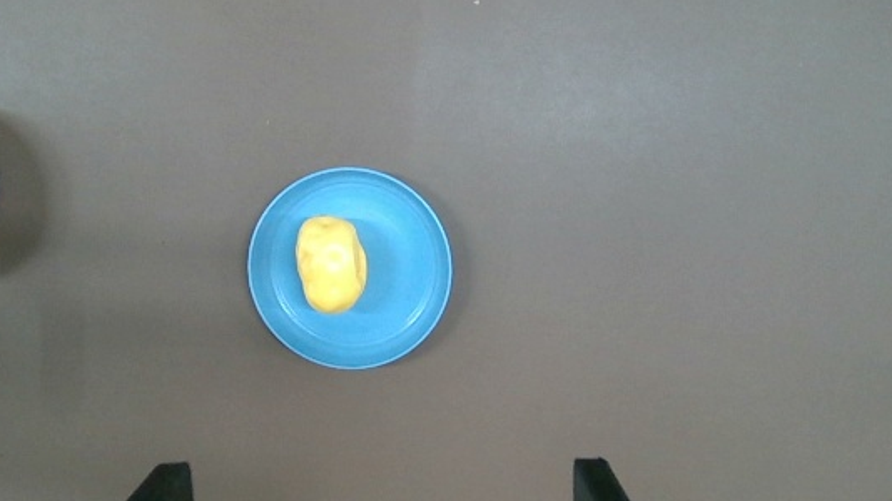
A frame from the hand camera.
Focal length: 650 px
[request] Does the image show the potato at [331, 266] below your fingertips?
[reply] No
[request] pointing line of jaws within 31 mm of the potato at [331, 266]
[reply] No
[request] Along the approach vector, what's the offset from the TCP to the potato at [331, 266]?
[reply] ~427 mm
